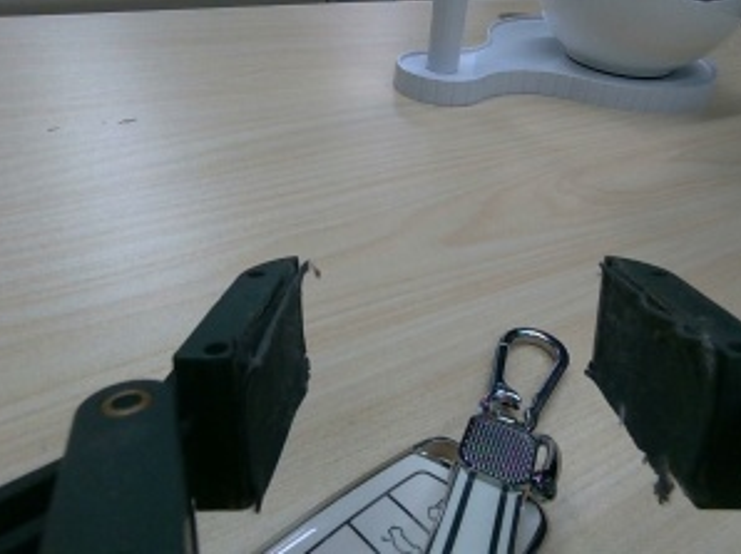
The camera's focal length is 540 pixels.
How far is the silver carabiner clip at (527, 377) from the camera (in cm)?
15.0
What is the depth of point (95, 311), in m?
0.159
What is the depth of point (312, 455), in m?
0.130
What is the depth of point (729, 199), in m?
0.259
